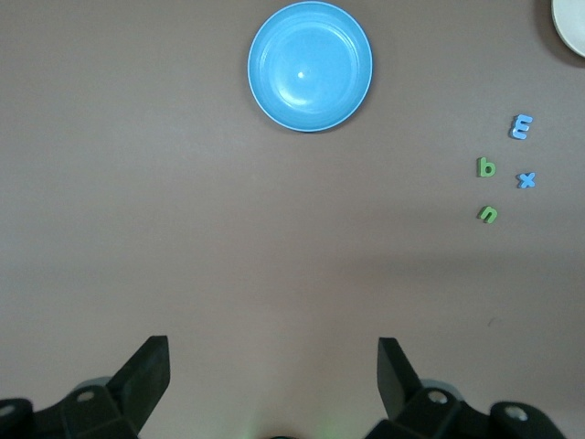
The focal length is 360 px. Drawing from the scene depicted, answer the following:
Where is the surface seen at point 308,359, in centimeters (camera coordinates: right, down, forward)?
(2.5, 25.8, 66.9)

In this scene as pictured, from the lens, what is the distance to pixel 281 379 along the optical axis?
0.678 metres

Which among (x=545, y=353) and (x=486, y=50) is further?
(x=545, y=353)

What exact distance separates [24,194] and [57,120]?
153 mm

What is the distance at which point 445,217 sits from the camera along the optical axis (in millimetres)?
614

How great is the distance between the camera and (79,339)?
0.688 metres

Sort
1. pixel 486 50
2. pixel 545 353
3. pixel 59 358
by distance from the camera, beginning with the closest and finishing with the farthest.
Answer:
pixel 486 50
pixel 545 353
pixel 59 358

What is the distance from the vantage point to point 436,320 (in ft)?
2.109

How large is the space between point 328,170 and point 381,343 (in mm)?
490

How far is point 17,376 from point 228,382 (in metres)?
0.428

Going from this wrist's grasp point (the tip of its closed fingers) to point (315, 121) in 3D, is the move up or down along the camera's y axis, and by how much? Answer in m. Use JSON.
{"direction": "up", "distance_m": 0.232}

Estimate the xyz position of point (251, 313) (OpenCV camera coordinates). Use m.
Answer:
(-0.081, 0.167, 0.660)

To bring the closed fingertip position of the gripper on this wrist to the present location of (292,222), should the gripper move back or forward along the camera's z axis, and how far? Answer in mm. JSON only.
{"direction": "forward", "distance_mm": 465}

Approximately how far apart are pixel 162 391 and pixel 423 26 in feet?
2.071

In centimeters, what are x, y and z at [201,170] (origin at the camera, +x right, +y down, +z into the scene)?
(-16.5, -9.3, 62.3)

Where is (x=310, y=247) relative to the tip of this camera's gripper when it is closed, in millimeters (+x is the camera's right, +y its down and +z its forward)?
(37, -20, 470)

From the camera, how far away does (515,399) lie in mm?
657

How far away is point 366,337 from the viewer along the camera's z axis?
2.150ft

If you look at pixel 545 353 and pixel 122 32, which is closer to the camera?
pixel 122 32

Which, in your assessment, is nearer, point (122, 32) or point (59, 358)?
point (122, 32)

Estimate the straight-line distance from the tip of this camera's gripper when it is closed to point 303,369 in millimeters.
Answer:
553

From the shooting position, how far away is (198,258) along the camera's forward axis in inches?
25.54

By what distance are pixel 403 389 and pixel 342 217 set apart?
515mm

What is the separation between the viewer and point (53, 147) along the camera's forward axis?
0.631m

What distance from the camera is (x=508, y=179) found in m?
0.598

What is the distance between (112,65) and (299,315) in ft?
1.803

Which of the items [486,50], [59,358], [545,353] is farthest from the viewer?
[59,358]
